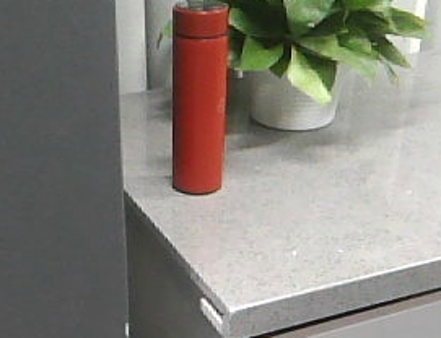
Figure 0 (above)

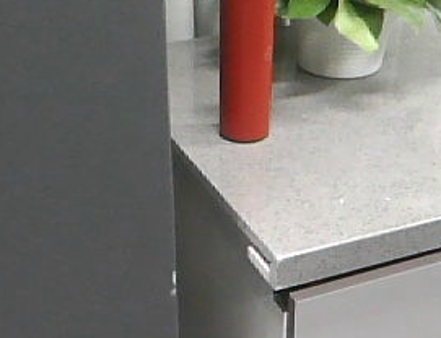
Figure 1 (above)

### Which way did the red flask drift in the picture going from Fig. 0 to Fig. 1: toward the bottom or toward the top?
toward the top

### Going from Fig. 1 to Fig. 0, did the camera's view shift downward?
no

